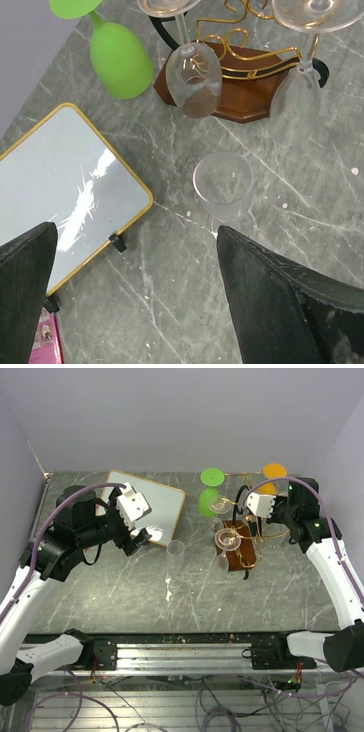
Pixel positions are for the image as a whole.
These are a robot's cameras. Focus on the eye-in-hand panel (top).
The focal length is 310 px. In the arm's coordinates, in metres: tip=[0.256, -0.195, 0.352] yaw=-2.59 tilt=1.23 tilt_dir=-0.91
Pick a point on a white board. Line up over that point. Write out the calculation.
White board: at (84, 198)
Going straight down, the gripper lands at: (216, 281)
Offset right in the picture ~ -0.184 m
Offset up in the picture ~ 0.124 m
Picture right, in the arm's axes = (cos(yaw), sin(yaw)) = (cos(-2.59), sin(-2.59)) = (-0.852, -0.524)
Picture up, in the arm's axes = (-sin(yaw), cos(yaw)) = (0.524, -0.852)
Move = offset right * picture right + offset up * picture up = -0.184 * (-0.852, -0.524) + 0.124 * (0.524, -0.852) = (0.222, -0.009) m
New position = tip + move = (0.256, -0.195) + (0.222, -0.009) = (0.478, -0.204) m
Length of the move = sqrt(0.222**2 + (-0.009)**2) = 0.222 m
Lined up to begin with (within 0.02 m)? 0.222 >= 0.02, so no
